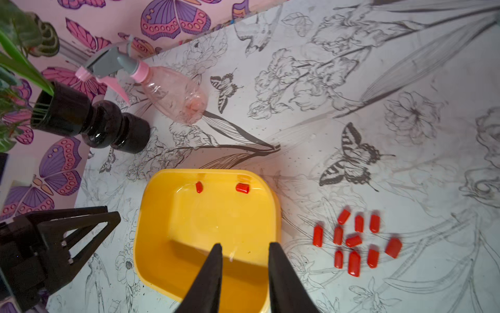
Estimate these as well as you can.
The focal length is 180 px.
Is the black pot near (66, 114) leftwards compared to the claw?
yep
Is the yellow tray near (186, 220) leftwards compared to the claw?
yep
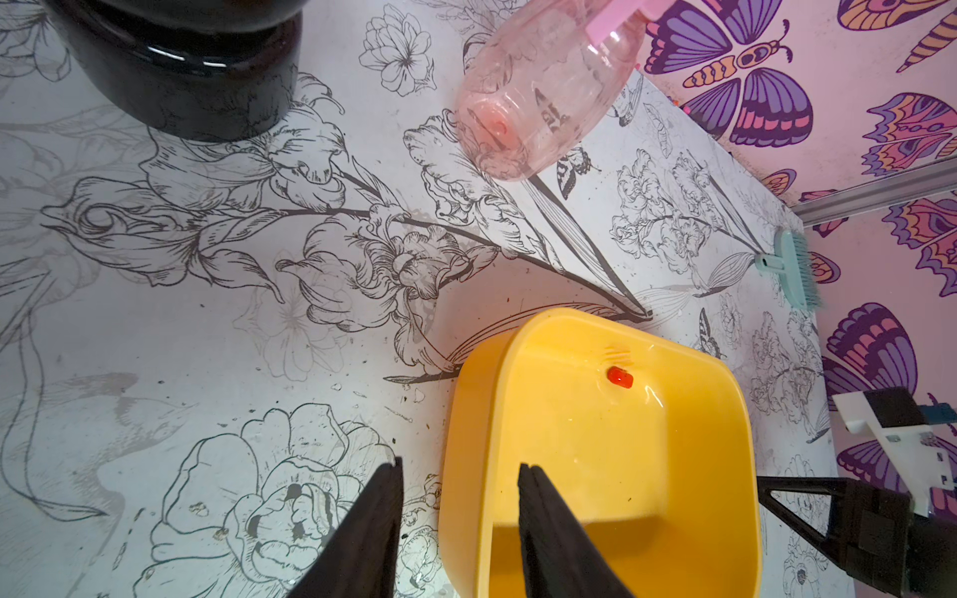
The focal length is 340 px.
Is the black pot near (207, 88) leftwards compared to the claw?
yep
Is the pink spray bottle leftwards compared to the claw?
nope
